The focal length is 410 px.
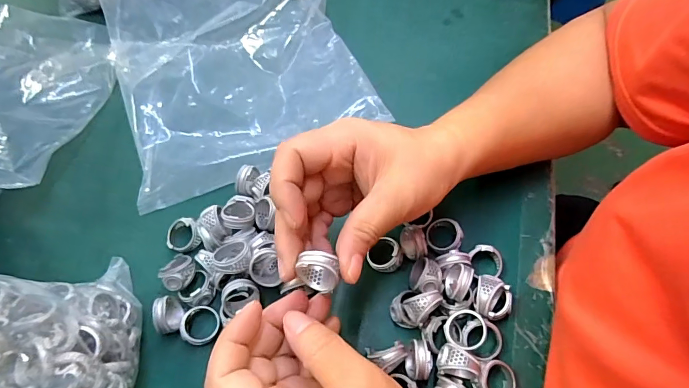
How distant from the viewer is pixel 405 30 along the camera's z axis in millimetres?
411

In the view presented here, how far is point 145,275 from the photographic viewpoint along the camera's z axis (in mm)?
302

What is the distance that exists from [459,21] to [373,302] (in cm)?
29.2

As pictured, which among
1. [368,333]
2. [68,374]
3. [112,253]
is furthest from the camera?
[112,253]

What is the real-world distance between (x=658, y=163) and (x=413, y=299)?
15.5 cm

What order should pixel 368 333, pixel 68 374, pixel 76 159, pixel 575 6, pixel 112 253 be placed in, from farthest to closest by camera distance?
pixel 575 6, pixel 76 159, pixel 112 253, pixel 368 333, pixel 68 374

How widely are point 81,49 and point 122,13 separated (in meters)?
0.056

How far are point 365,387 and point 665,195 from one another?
0.174m

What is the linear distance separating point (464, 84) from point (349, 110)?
4.31 inches

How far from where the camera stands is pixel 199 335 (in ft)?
0.913

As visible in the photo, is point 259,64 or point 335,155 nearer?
point 335,155

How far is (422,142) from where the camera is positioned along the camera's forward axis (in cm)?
23.3

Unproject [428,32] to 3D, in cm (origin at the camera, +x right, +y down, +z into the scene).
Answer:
(8.4, -16.1, 40.7)

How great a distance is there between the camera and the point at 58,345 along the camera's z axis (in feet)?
0.692

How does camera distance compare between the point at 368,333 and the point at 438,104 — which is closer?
the point at 368,333

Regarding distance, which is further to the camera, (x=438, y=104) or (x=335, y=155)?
(x=438, y=104)

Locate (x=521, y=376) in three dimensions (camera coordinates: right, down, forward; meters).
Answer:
(0.114, 0.117, 0.262)

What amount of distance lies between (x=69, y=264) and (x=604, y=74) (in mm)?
407

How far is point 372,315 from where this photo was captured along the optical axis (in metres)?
0.284

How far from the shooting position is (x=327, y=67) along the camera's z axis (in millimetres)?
382

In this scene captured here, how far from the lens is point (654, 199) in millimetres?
209

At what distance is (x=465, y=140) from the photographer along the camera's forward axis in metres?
0.247

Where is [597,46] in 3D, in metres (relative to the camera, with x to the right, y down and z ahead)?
(0.175, -0.102, 0.281)
